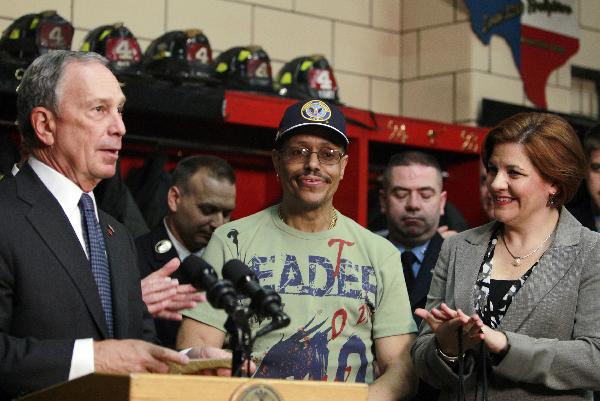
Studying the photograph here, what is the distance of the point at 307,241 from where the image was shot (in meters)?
3.72

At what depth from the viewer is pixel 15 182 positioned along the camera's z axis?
3.03m

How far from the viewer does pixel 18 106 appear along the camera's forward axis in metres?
3.15

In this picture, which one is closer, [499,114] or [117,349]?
[117,349]

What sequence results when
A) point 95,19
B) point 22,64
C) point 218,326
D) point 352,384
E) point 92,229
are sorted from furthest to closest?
point 95,19
point 22,64
point 218,326
point 92,229
point 352,384

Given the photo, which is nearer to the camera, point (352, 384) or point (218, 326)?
point (352, 384)

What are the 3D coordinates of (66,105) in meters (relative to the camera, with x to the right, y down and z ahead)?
(-0.59, -0.24, 3.09)

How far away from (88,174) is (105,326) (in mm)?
397

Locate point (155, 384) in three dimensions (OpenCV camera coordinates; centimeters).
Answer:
(-28, 35, 237)

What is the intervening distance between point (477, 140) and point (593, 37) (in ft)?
5.50

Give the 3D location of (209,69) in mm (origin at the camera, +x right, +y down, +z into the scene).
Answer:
(-428, -619, 5805)

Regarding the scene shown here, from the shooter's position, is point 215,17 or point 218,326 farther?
point 215,17

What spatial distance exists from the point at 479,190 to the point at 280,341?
3.40m

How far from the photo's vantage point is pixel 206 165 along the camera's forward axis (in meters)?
5.37

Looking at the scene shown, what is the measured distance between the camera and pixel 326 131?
381 cm

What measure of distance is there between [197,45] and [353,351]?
256 centimetres

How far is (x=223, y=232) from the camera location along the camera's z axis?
374 centimetres

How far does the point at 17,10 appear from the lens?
19.5ft

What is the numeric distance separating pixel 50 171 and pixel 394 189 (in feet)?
8.55

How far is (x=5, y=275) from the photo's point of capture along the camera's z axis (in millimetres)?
2857

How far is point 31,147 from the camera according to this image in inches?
123

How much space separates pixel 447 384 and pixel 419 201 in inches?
76.7

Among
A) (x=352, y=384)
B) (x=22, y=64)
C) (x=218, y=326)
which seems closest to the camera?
(x=352, y=384)
